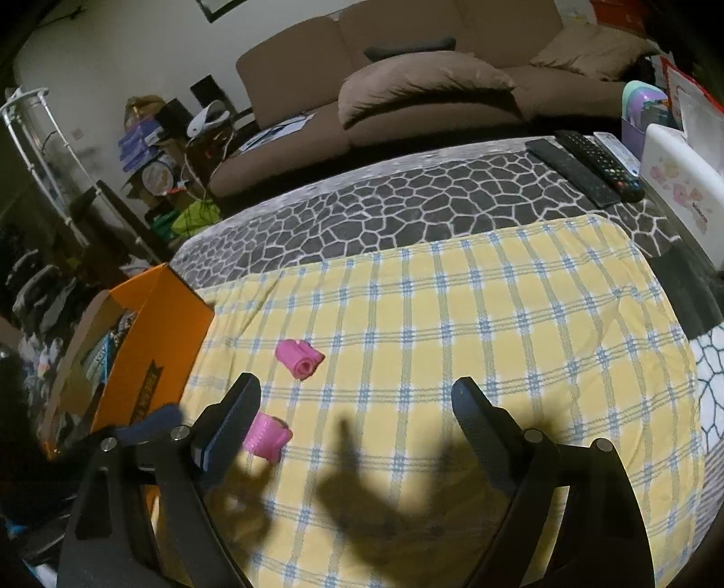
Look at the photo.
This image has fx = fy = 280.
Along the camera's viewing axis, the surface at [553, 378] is 0.14 meters out.
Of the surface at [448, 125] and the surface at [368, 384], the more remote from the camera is the surface at [448, 125].
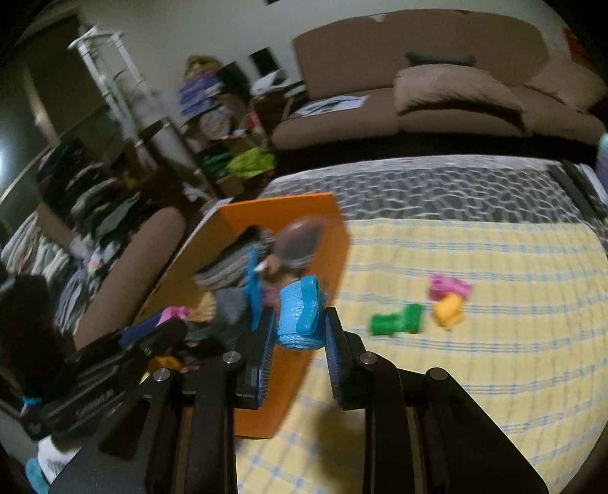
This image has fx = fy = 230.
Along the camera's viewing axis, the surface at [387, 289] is 0.27 meters out.
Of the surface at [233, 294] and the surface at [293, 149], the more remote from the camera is the surface at [293, 149].
